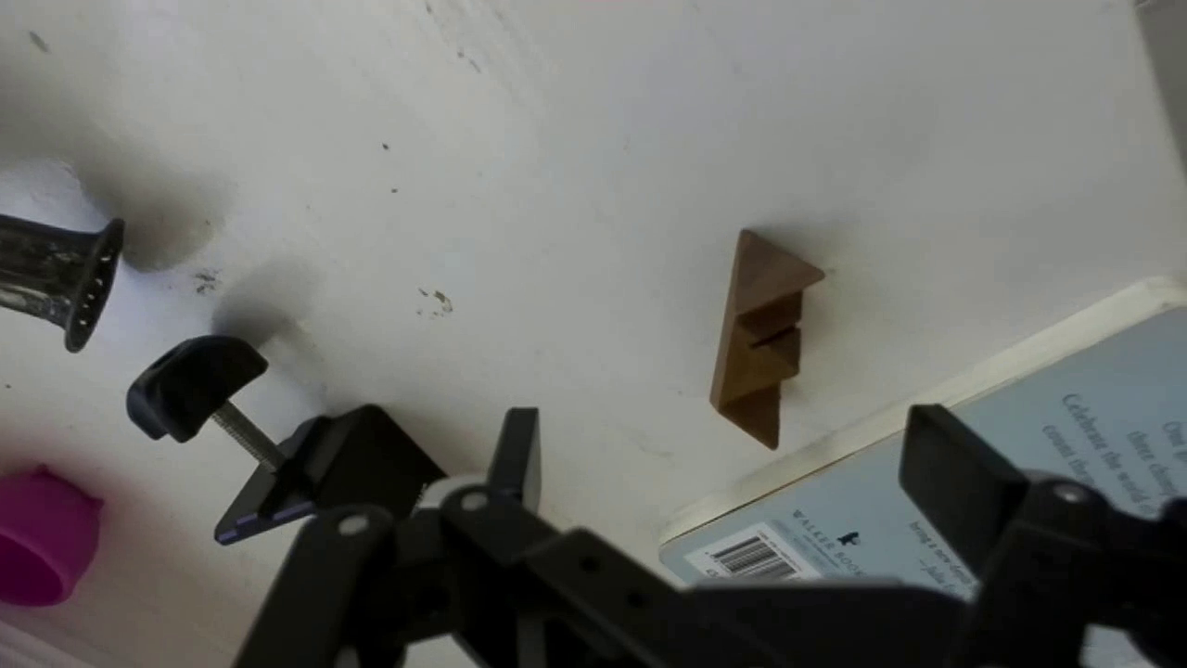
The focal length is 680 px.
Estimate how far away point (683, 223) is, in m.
0.19
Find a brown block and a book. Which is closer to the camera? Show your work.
Brown block: pixel (749, 361), depth ≈ 18.7 cm
Book: pixel (1104, 446), depth ≈ 21.4 cm
Compare the depths: 18.7 < 21.4
Closer to the camera: brown block
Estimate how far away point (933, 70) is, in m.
0.16
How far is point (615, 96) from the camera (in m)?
0.17
